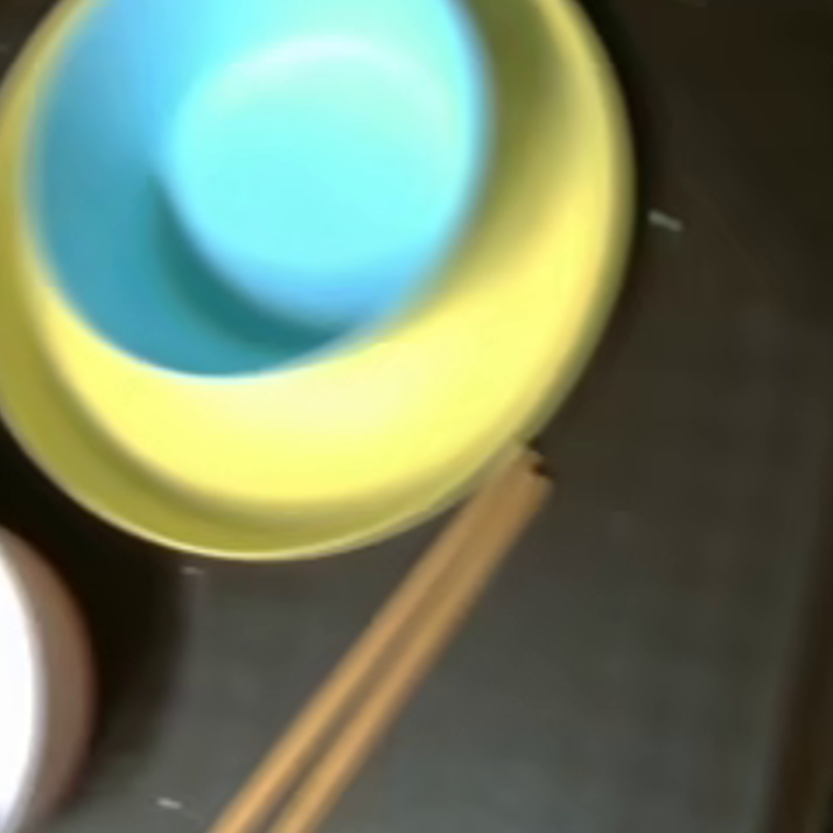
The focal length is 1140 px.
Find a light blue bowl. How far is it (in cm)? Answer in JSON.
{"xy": [257, 131], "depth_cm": 32.3}
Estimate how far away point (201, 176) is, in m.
0.33
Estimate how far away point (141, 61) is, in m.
0.31
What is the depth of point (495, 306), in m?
0.29
